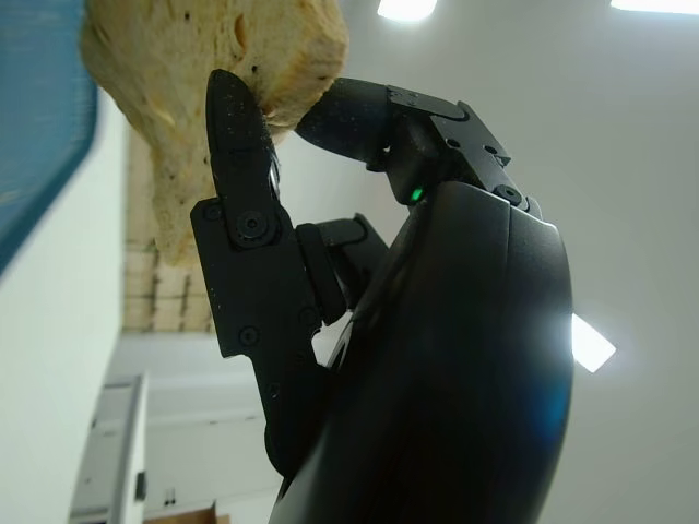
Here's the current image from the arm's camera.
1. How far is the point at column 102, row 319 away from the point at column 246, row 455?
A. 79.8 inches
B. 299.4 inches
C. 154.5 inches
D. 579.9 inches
C
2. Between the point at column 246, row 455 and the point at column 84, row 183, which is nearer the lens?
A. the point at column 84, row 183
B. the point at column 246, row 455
A
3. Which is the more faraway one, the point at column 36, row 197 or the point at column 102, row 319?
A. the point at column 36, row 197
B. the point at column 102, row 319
B
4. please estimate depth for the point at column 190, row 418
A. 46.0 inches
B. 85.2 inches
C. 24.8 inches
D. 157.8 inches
D
